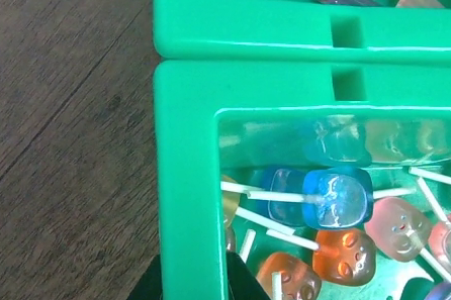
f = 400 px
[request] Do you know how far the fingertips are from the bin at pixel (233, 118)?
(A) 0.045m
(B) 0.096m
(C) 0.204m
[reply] (A) 0.045m
